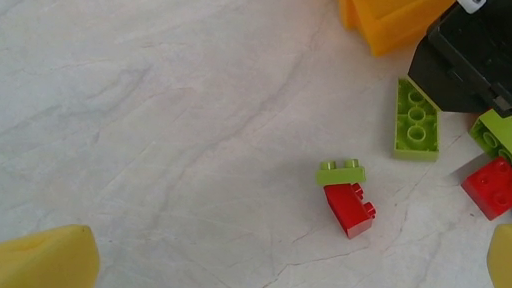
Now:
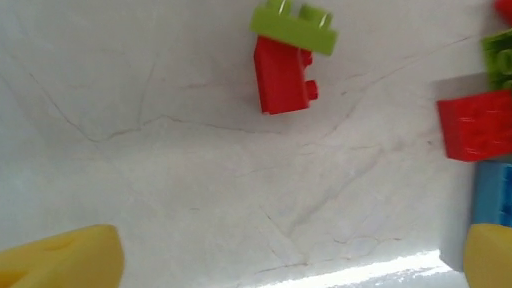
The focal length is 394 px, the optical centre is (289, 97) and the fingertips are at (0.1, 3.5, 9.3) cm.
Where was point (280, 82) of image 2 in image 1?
[347, 209]
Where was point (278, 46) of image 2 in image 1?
[337, 188]
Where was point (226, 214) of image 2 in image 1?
out of view
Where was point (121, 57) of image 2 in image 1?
[251, 236]
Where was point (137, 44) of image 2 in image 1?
[257, 225]
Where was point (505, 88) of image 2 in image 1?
[499, 156]
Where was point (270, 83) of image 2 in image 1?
[342, 213]
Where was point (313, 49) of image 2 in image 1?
[357, 181]
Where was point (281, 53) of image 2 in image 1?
[340, 192]
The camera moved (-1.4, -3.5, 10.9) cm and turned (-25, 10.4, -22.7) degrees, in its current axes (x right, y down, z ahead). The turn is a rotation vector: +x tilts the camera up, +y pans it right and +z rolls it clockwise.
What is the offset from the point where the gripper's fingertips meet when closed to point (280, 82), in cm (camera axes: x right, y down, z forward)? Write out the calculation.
Match in image 1: (347, 209)
Lens distortion: small
With the camera's turn undone = (347, 209) rotated by (25, -10.4, 22.7) degrees = (263, 37)
Disparity in y = 37 - 82 = -45 px
Pixels from centre = 37 - 97 = -60 px
Depth = (focal length × move down - pixels from centre × move ahead) / disparity = (394 × (-3.5) - (-60) × 10.9) / (-45) = (-1379 - (-654)) / (-45) = -725 / (-45) = 16.1 cm
Right of the camera = (x - centre x) × depth / focal length = (280 - 289) × 16.1 / 394 = -0.4 cm
Down from the camera = (y - centre y) × depth / focal length = (82 - 97) × 16.1 / 394 = -0.6 cm
Offset = (right, down, depth) - fingertips = (-0.4, -0.6, 16.1) - (0.1, 3.5, 9.3) = (-0.5, -4.1, 6.8) cm
Between the fingers? no
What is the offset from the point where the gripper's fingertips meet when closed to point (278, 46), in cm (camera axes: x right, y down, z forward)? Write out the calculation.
Match in image 1: (337, 188)
Lens distortion: small
With the camera's turn undone = (337, 188) rotated by (25, -10.4, 22.7) degrees = (261, 14)
Disparity in y = 14 - 46 = -32 px
Pixels from centre = 14 - 97 = -83 px
Depth = (focal length × move down - pixels from centre × move ahead) / disparity = (394 × (-3.5) - (-83) × 10.9) / (-32) = (-1379 - (-904.7)) / (-32) = -474.3 / (-32) = 14.8 cm
Right of the camera = (x - centre x) × depth / focal length = (278 - 289) × 14.8 / 394 = -0.4 cm
Down from the camera = (y - centre y) × depth / focal length = (46 - 97) × 14.8 / 394 = -1.9 cm
Offset = (right, down, depth) - fingertips = (-0.4, -1.9, 14.8) - (0.1, 3.5, 9.3) = (-0.5, -5.4, 5.5) cm
Between the fingers? no
